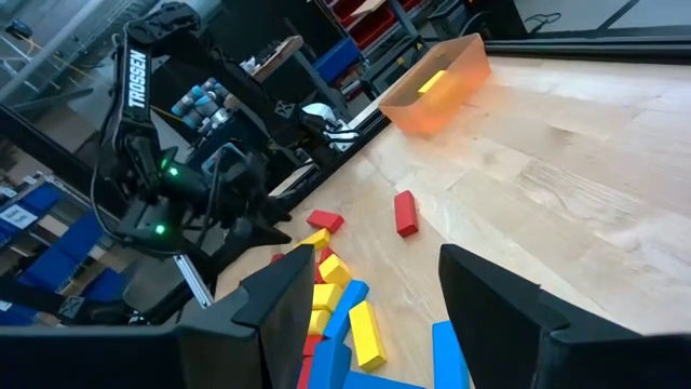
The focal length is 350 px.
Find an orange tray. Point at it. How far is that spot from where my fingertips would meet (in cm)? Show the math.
Where the fingertips would meet: pixel (381, 255), depth ≈ 10.9 cm
Orange tray: pixel (421, 103), depth ≈ 58.4 cm
Ahead = object depth − fingertip depth = 58.4 − 10.9 = 47.5 cm
Right of the fingertips ≈ 11.4 cm
Down from the fingertips ≈ -17.5 cm
Total distance = √(ahead² + right² + down²) = √(47.5² + 11.4² + (-17.5)²) = 51.9 cm
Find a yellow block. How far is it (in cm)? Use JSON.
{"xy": [370, 352], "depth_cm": 34.9}
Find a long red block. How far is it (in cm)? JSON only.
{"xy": [315, 338], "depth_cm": 41.3}
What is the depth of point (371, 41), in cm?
358.1
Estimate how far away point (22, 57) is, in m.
3.626
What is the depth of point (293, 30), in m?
3.618
